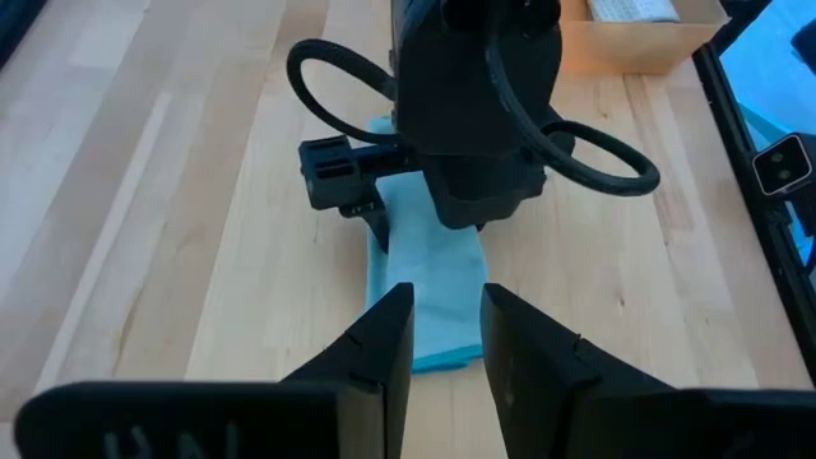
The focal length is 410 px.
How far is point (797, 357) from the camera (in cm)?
32.3
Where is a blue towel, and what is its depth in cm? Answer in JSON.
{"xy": [427, 300], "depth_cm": 29.3}
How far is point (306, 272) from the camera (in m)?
0.32
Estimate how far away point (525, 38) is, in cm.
15.5
